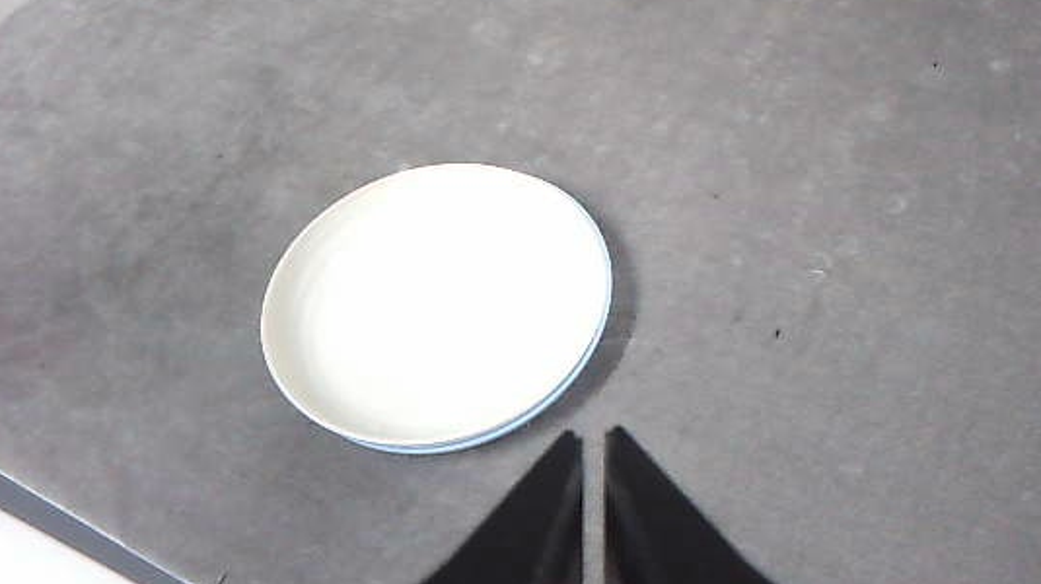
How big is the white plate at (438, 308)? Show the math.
Real size: about 21.5 cm
Edges: (263, 308), (608, 308)
Size in the image = 608 - 263 = 345 px
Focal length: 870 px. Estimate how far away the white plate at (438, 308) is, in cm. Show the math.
Depth = focal length * real size / size in the image = 870 * 21.5 / 345 = 54.2 cm
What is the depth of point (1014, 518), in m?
0.42
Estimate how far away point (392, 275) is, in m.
0.56
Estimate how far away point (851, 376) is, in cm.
47.7
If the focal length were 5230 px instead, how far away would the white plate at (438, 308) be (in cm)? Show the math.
Depth = focal length * real size / size in the image = 5230 * 21.5 / 345 = 325.9 cm
